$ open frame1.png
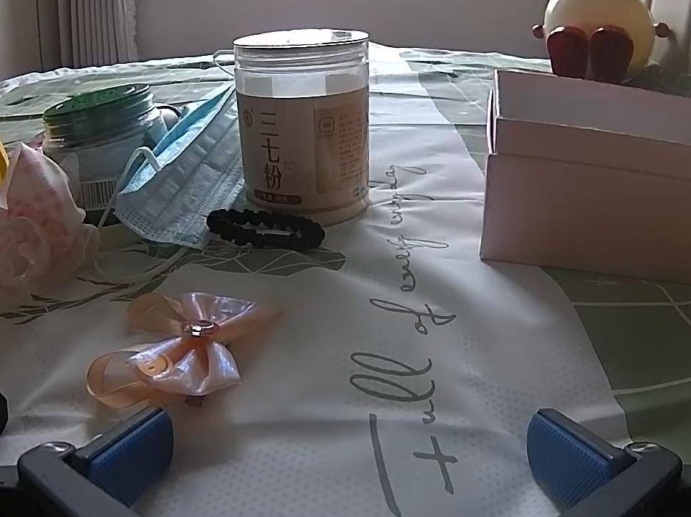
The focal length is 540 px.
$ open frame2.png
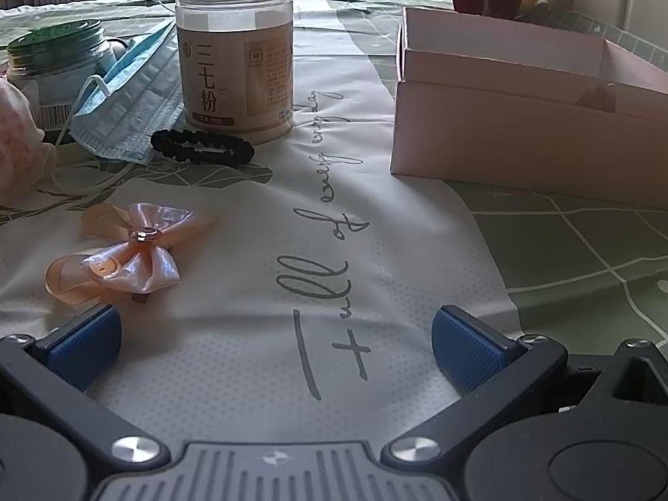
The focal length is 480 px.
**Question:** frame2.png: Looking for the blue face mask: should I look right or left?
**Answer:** left

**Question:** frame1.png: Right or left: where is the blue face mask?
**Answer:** left

